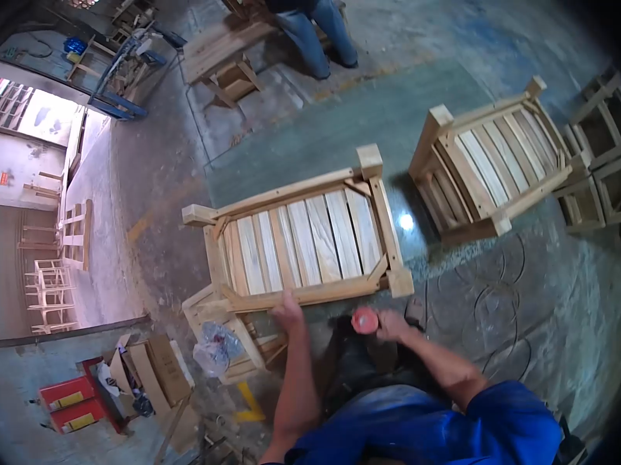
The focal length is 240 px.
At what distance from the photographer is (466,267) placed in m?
1.115

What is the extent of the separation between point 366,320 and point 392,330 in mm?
79

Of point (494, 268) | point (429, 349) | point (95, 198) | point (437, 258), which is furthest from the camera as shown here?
point (95, 198)

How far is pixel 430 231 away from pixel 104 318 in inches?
120.73

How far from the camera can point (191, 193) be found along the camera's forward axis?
163.2cm

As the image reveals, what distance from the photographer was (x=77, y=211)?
212.3 centimetres

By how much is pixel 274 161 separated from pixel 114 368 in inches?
65.19

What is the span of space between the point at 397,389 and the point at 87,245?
11.143ft

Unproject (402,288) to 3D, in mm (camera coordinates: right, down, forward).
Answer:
(174, 103, 415)

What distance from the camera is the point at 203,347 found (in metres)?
0.875

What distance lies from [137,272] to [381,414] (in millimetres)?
2181

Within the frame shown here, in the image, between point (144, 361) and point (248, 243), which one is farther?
point (144, 361)

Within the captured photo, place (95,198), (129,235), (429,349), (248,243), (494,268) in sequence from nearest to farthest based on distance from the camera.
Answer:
(429,349) < (248,243) < (494,268) < (129,235) < (95,198)

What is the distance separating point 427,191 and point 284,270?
1.908 feet

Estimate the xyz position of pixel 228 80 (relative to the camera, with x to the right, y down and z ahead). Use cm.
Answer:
(-60.5, -117.4, 147.4)

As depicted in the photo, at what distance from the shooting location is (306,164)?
94.8cm

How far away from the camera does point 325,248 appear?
57.6 cm

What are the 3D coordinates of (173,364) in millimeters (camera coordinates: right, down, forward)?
(-1051, 1025, 1411)

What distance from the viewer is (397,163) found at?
2.823 feet

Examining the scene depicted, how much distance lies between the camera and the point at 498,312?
3.410 ft

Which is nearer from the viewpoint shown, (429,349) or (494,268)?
(429,349)

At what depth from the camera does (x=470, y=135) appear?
0.491 meters
